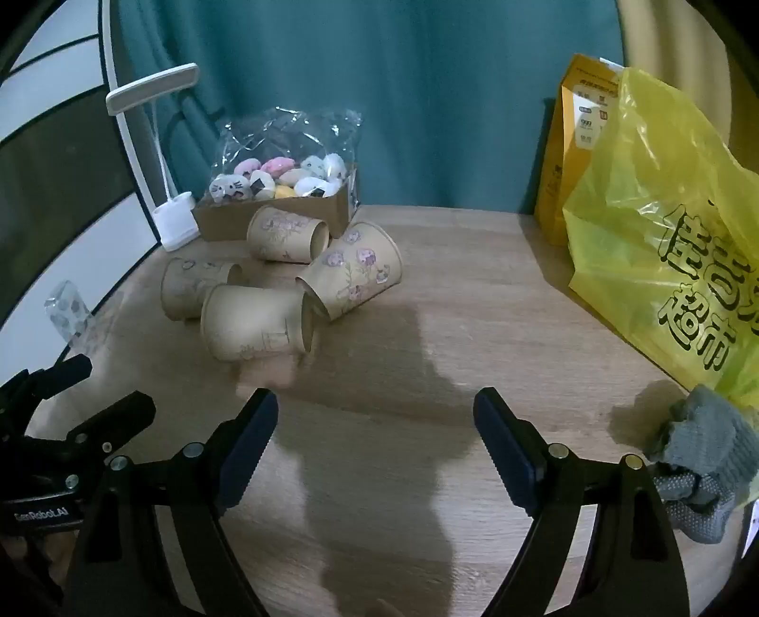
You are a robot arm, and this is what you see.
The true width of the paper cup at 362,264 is 2.4 inches.
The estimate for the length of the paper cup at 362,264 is 3.5 inches.
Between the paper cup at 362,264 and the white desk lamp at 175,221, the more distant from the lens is the white desk lamp.
